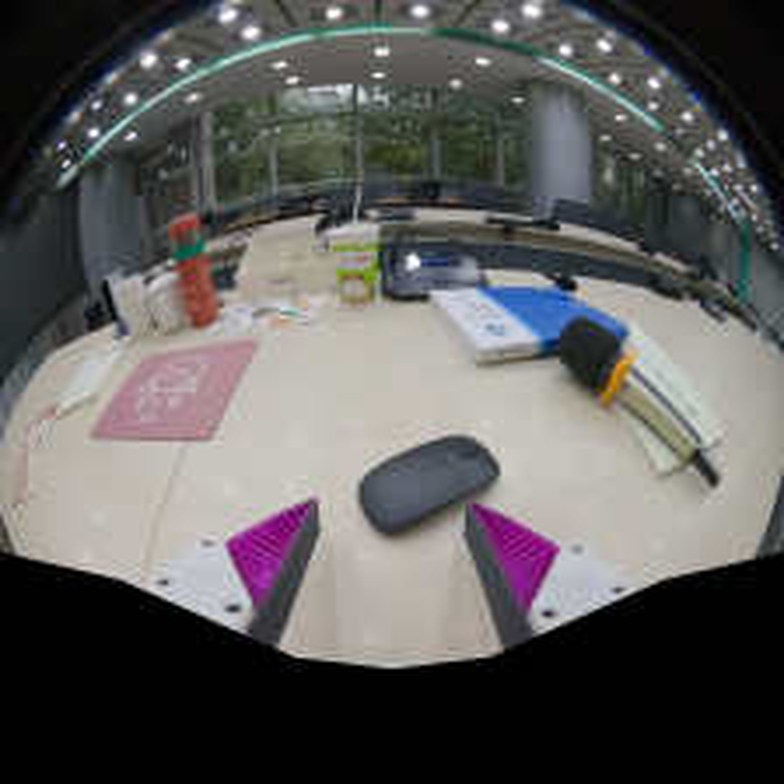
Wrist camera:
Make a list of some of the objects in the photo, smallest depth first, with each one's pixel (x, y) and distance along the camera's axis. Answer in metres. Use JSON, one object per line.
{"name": "black computer mouse", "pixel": [435, 474], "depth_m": 0.217}
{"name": "microphone with black foam", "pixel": [586, 348], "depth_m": 0.290}
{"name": "pink mouse pad", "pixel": [183, 393], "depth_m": 0.334}
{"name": "blue and white box", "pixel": [505, 323], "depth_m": 0.395}
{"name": "red bottle", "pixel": [190, 264], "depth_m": 0.425}
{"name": "white container", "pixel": [355, 250], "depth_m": 0.434}
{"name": "white container", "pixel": [166, 302], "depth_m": 0.450}
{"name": "white container", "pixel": [267, 267], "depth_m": 0.576}

